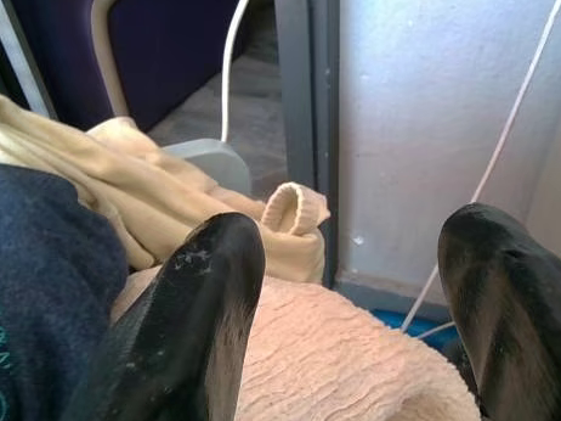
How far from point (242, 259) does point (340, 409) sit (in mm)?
88

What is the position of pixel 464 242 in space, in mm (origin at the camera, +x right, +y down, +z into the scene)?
(34, 6, 90)

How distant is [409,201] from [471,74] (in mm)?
269

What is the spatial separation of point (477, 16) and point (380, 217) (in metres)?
0.41

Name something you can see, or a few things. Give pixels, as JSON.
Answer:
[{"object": "tan garment", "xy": [149, 178]}]

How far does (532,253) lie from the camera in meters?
0.07

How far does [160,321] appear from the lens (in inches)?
2.57

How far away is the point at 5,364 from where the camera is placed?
0.451 ft

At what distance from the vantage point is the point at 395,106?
813 millimetres

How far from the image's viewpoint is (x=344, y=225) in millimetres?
1010

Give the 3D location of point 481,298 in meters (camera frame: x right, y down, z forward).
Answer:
(0.034, 0.015, 0.082)

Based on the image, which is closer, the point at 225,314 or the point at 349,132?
the point at 225,314

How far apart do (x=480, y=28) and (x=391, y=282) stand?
54.4cm

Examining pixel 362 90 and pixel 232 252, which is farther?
pixel 362 90

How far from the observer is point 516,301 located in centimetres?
6.8

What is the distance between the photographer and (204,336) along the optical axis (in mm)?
64

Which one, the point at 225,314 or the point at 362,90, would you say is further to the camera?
the point at 362,90

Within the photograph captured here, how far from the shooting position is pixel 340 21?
75.2cm
